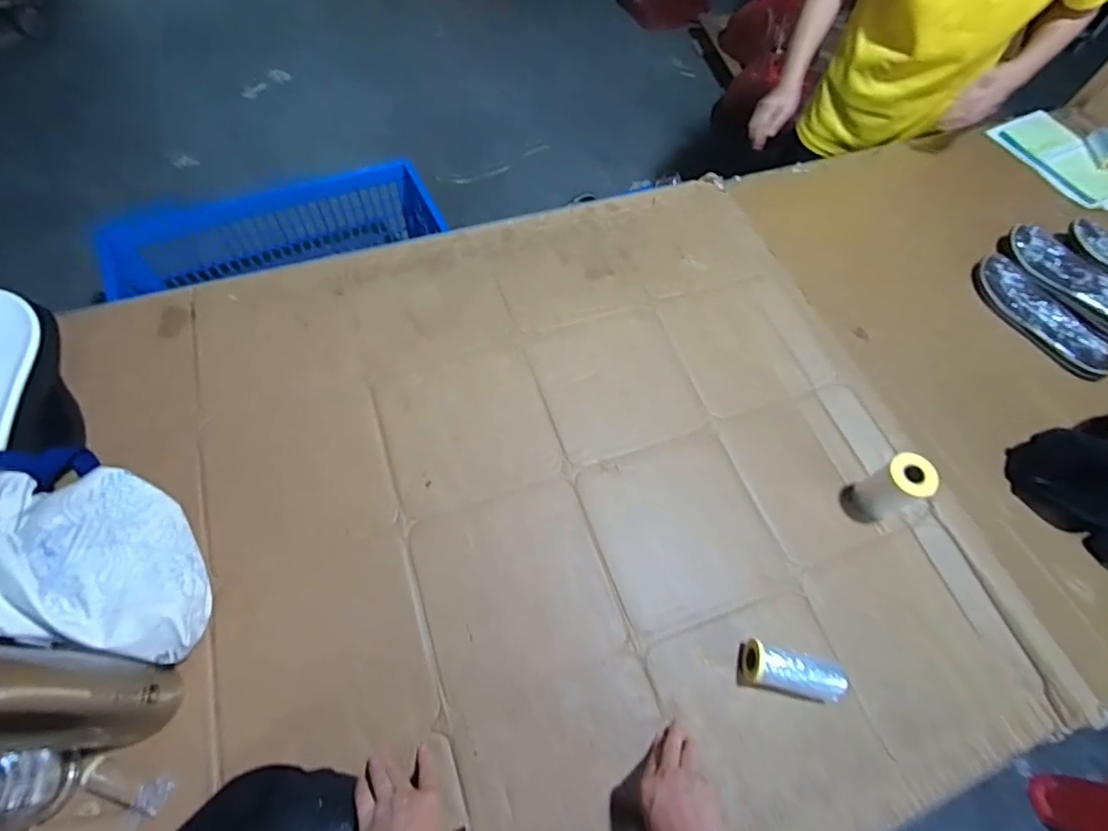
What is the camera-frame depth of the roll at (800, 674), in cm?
62.4
